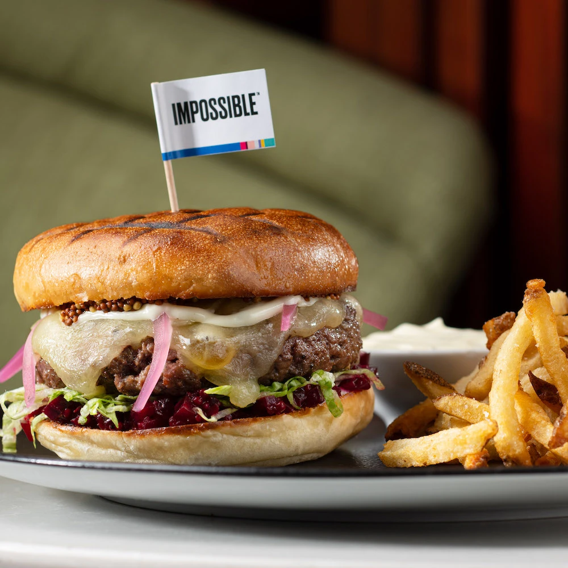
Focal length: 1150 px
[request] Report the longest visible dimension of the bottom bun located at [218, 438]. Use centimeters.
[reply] 11
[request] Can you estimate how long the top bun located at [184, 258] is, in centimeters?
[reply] 11
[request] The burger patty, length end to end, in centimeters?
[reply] 11
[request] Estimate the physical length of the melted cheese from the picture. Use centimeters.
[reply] 11
